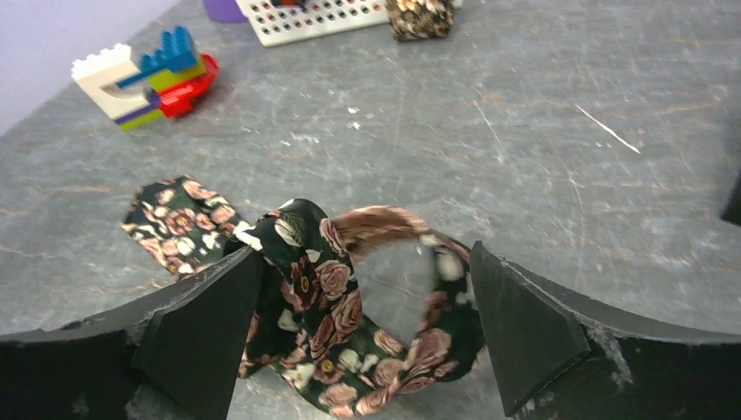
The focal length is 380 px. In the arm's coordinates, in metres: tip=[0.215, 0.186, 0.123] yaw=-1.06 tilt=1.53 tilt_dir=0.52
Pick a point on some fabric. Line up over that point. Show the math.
Fabric: at (348, 367)
Going straight down, the gripper lands at: (405, 343)
Offset right in the image ≈ -0.033 m
Offset up in the image ≈ -0.016 m
Image right, in the arm's axes = (cos(yaw), sin(yaw)) = (cos(-1.06), sin(-1.06)) = (0.489, -0.872)
Image up, in the arm's axes = (-sin(yaw), cos(yaw)) = (0.872, 0.489)
Move = offset right × image right + offset up × image up = -0.033 × (0.489, -0.872) + (-0.016) × (0.872, 0.489) = (-0.030, 0.021) m
Target = tip + move = (0.215, 0.186) + (-0.030, 0.021) = (0.185, 0.207) m
Distance to move = √((-0.030)² + 0.021²) = 0.037 m
Lined up to begin with (within 0.02 m)? 0.037 ≥ 0.02, so no
